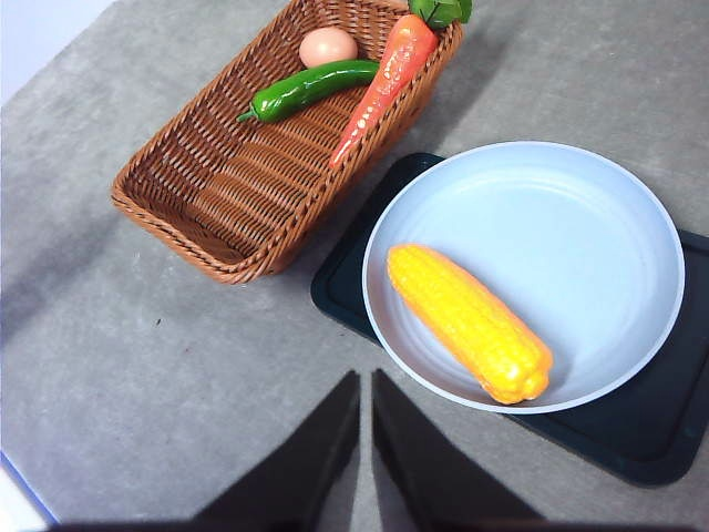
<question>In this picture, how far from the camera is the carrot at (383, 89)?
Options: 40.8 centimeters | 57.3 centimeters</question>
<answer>40.8 centimeters</answer>
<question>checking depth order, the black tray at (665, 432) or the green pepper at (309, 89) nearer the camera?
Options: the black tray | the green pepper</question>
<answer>the black tray</answer>
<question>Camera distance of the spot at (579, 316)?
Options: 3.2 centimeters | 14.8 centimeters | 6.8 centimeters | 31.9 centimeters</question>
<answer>31.9 centimeters</answer>
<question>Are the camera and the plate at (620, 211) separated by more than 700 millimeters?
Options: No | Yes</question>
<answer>No</answer>
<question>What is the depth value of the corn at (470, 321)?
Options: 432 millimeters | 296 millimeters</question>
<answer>296 millimeters</answer>
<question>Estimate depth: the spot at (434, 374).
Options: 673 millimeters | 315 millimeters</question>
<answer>315 millimeters</answer>
